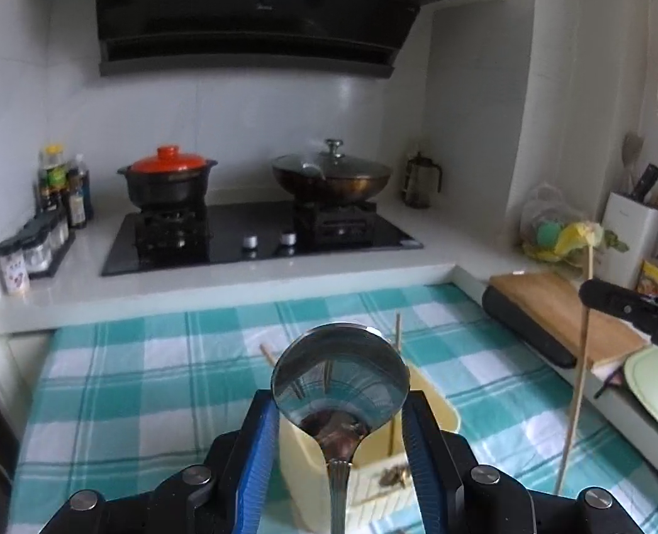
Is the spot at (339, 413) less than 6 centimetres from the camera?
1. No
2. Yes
1

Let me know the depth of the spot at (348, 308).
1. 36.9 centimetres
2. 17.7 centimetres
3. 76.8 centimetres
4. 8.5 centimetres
3

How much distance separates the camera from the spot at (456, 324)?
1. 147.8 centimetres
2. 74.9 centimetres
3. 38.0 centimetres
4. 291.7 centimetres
2

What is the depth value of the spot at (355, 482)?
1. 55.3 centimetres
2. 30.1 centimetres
2

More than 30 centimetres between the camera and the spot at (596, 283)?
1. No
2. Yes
1

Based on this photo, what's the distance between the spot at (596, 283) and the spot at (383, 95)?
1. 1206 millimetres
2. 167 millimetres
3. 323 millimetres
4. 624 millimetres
1

